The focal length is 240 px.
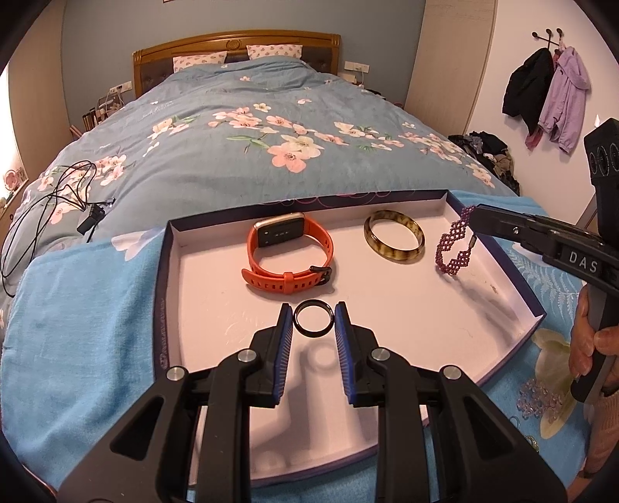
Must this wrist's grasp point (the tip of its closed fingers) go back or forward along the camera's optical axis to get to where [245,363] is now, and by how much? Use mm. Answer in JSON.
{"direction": "back", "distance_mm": 58}

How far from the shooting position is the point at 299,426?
0.11 meters

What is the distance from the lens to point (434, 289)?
0.18m

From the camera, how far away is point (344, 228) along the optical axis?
0.22 metres

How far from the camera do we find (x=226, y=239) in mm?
191

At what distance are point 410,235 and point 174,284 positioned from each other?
0.22m

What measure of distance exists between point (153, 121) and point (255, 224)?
0.77 m

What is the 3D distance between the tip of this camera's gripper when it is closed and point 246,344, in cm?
5.0

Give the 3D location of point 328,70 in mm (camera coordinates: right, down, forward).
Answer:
(143, -1558, 1641)

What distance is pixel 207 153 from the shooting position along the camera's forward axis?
1.256ft

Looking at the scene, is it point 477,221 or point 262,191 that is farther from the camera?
point 262,191

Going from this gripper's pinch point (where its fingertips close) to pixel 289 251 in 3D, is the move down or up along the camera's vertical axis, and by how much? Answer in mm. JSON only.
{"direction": "up", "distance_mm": 33}

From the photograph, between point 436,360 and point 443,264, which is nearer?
point 436,360

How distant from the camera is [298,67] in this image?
4.383 feet

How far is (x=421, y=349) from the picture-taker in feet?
0.48

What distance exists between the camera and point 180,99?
2.313 feet

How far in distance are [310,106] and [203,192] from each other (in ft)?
2.35

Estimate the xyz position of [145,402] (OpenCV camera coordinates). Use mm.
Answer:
(-51, 47, 47)

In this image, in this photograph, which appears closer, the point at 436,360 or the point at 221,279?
the point at 436,360

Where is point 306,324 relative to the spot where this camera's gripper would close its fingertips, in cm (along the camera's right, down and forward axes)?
(-0.3, 1.4, 2.1)

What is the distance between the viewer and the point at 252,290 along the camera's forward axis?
167 millimetres

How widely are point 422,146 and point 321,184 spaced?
19.66 inches

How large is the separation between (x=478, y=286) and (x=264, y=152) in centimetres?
39.4

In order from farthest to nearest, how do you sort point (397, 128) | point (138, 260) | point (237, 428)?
1. point (397, 128)
2. point (138, 260)
3. point (237, 428)

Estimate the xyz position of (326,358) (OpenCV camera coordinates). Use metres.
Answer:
(0.009, 0.069, 0.140)

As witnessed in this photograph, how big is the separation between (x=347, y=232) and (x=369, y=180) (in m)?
0.25

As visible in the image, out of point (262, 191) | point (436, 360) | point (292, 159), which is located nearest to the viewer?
point (436, 360)
